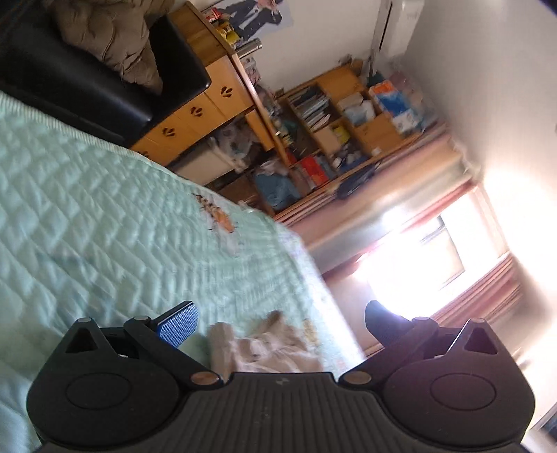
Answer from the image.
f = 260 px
From the viewpoint of this photo, point (x=367, y=198) is 2.33m away.
Comparing how far point (x=422, y=96) and point (x=145, y=199) are from the camera, the farther is point (x=422, y=96).
Point (x=415, y=421) sits 0.04m from the camera.
The camera depth at point (x=332, y=273) is 2.42m.
The photo places point (x=290, y=201) at a depth of 2.21m.
